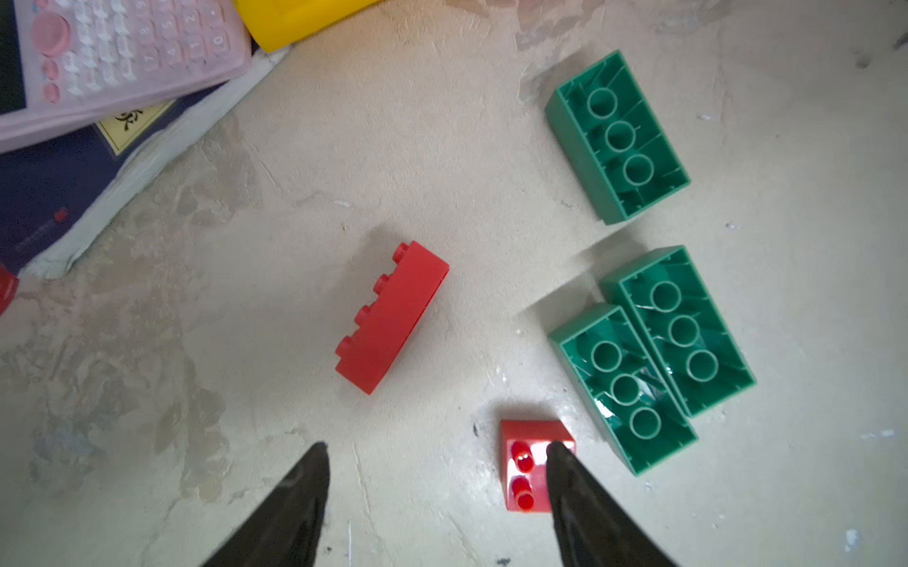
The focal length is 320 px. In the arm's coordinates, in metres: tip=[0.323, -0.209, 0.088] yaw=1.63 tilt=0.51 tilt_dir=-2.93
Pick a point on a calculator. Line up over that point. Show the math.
Calculator: pixel (96, 60)
Where the gripper would land: (444, 382)
Gap right in the picture ≈ -0.166 m
Gap up in the picture ≈ 0.151 m
Picture right, in the arm's axes = (cos(yaw), sin(yaw)) = (cos(1.63), sin(1.63)) = (-0.059, 0.998)
Picture up, in the arm's axes = (-sin(yaw), cos(yaw)) = (-0.998, -0.059)
Move = gap right × picture right + gap up × picture up = -0.166 × (-0.059, 0.998) + 0.151 × (-0.998, -0.059) = (-0.141, -0.175) m
New position = tip + move = (0.323, -0.209) + (-0.141, -0.175) = (0.182, -0.384) m
Length of the move = √((-0.141)² + (-0.175)²) = 0.225 m
Lined up before the move (within 0.02 m)? 0.225 ≥ 0.02, so no
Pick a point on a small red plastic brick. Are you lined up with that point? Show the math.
Small red plastic brick: pixel (386, 322)
Where the gripper would land: (444, 382)
Gap right in the picture ≈ -0.024 m
Gap up in the picture ≈ 0.033 m
Picture right, in the arm's axes = (cos(yaw), sin(yaw)) = (cos(1.63), sin(1.63)) = (-0.059, 0.998)
Picture up, in the arm's axes = (-sin(yaw), cos(yaw)) = (-0.998, -0.059)
Move = gap right × picture right + gap up × picture up = -0.024 × (-0.059, 0.998) + 0.033 × (-0.998, -0.059) = (-0.032, -0.026) m
New position = tip + move = (0.323, -0.209) + (-0.032, -0.026) = (0.291, -0.235) m
Length of the move = √((-0.032)² + (-0.026)²) = 0.041 m
Lined up (within 0.02 m)? 0.041 ≥ 0.02, so no
